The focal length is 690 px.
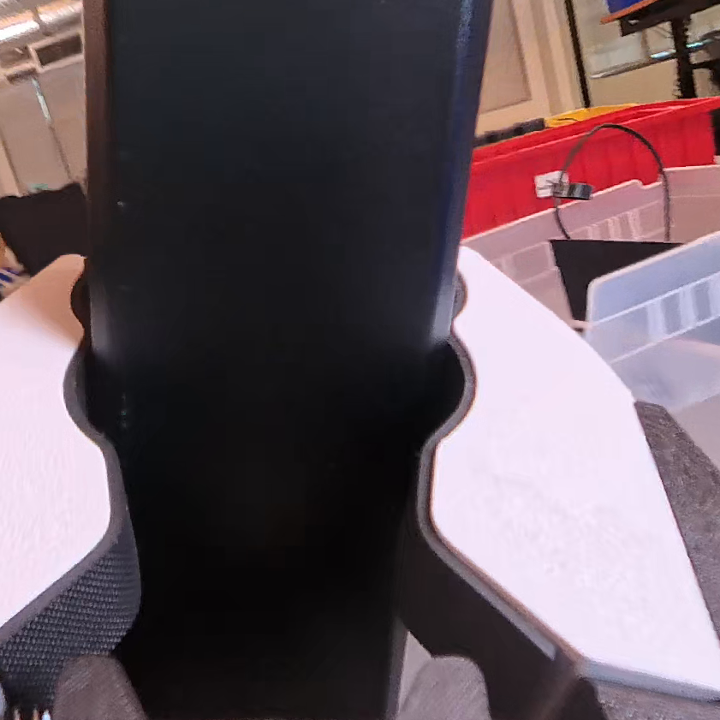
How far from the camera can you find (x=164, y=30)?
7.3 centimetres

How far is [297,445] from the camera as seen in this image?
9.8cm

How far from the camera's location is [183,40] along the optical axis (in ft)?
0.243

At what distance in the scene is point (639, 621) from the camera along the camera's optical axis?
0.233 feet

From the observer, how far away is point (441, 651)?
0.079 meters

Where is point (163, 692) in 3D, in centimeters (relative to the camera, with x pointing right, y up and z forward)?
(-3.2, -5.2, 11.1)

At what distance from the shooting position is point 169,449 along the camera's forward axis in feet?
0.312

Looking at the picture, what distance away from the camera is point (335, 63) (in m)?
0.078

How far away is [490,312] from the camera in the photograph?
0.365 ft

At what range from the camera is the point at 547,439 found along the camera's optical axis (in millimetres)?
90
